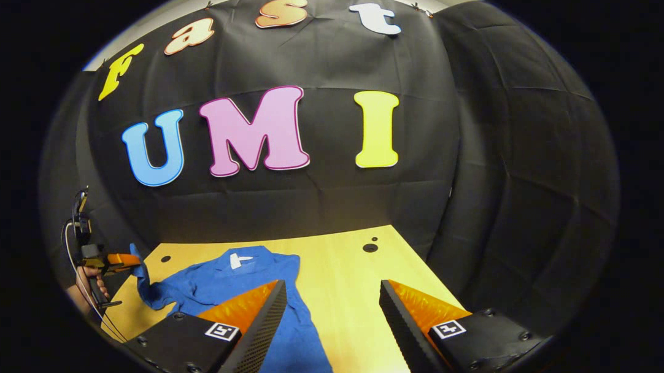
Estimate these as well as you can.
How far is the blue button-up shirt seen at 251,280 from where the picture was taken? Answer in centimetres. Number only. 50.3
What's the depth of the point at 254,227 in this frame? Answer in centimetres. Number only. 74.0
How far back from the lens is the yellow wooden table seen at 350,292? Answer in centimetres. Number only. 45.6
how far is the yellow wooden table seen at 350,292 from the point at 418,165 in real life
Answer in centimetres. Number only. 60.0
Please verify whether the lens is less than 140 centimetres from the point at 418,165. yes
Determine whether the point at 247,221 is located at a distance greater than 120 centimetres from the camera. no
